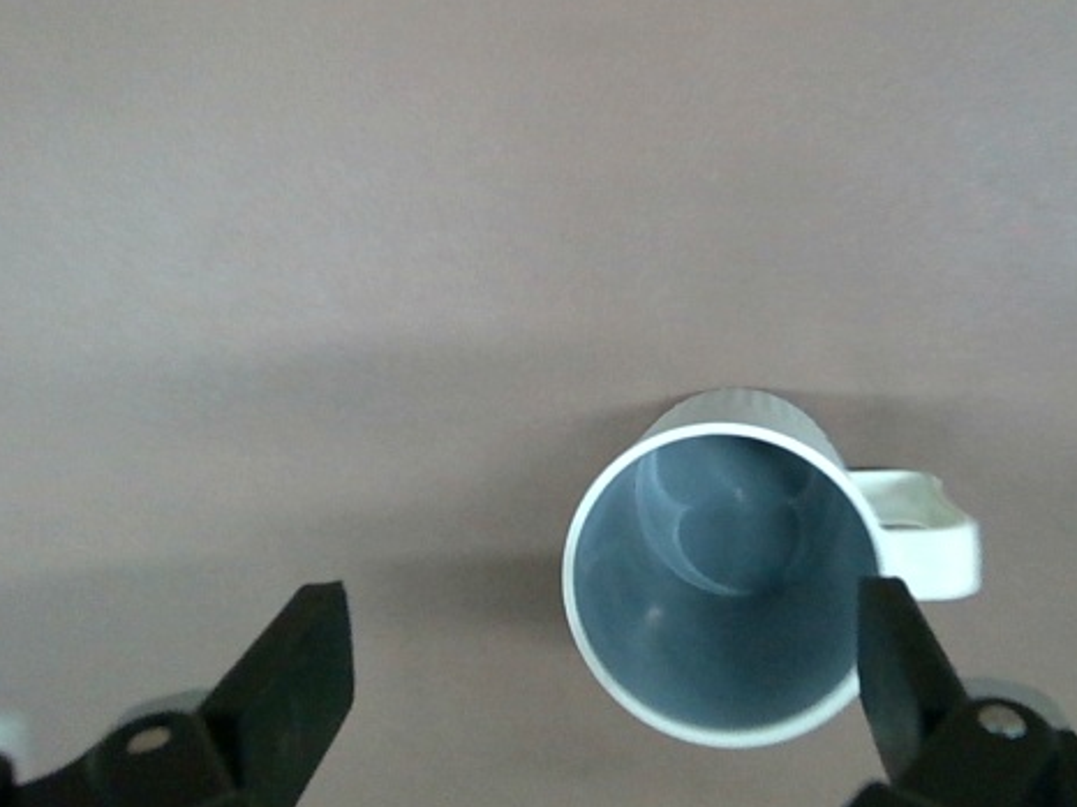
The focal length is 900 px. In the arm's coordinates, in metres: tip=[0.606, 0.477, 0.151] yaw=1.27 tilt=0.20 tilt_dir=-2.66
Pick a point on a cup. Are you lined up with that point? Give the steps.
Cup: at (717, 588)
Where the gripper would land: (685, 463)
Offset right in the image ≈ 0.010 m
Offset up in the image ≈ -0.040 m
Image right, in the arm's axes = (cos(yaw), sin(yaw)) = (cos(1.27), sin(1.27)) = (0.296, 0.955)
Image up, in the arm's axes = (-sin(yaw), cos(yaw)) = (-0.955, 0.296)
Move = offset right * image right + offset up * image up = 0.010 * (0.296, 0.955) + (-0.040) * (-0.955, 0.296) = (0.041, -0.002) m
Goal = tip + move = (0.606, 0.477) + (0.041, -0.002) = (0.647, 0.475) m
Length of the move = sqrt(0.041^2 + (-0.002)^2) = 0.041 m
Lined up (within 0.02 m)? 0.041 >= 0.02, so no
